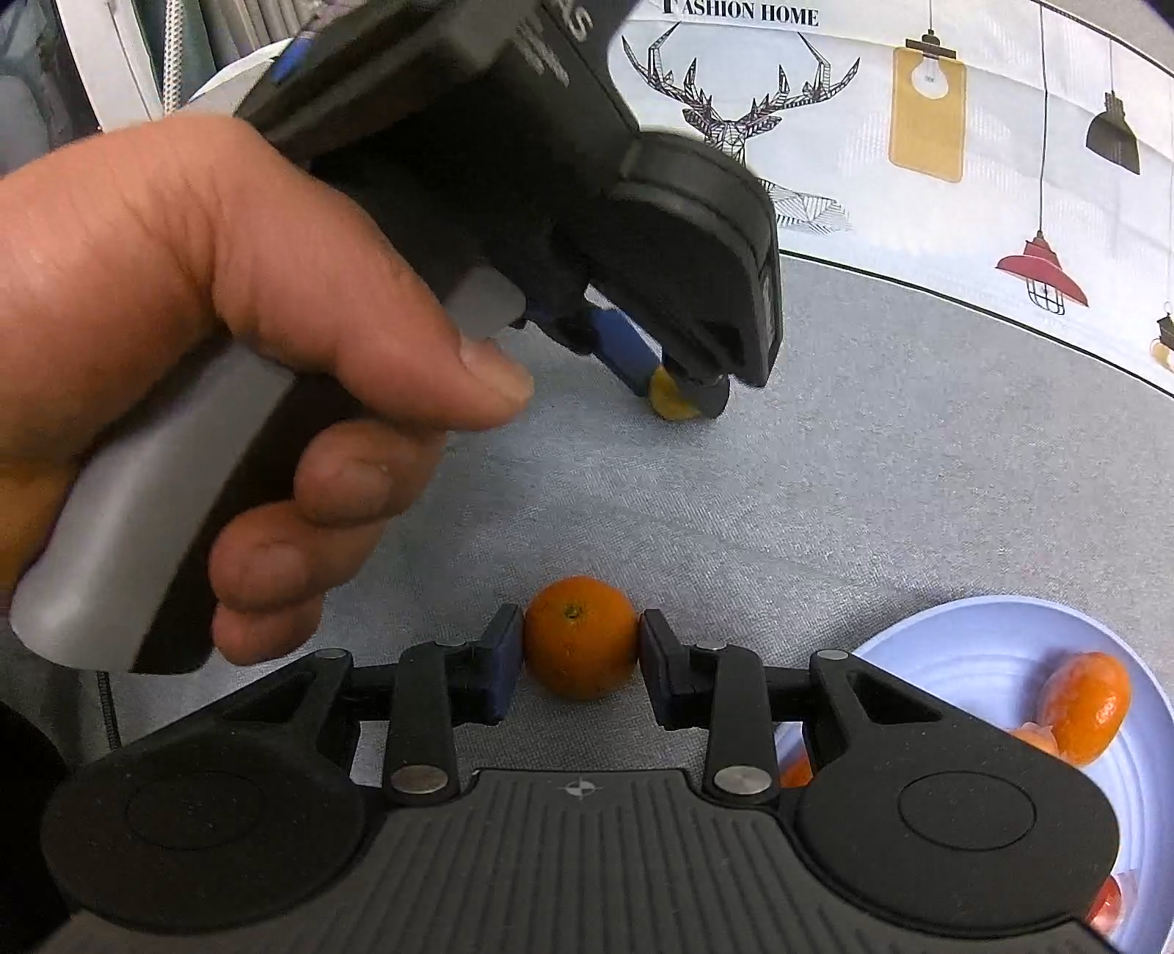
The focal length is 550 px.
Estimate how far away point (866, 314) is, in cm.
26.5
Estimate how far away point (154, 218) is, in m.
0.051
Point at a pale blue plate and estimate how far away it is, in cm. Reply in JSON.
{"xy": [976, 661], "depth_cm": 14.7}
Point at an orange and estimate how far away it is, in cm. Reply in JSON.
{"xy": [580, 637], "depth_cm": 13.8}
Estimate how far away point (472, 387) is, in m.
0.093
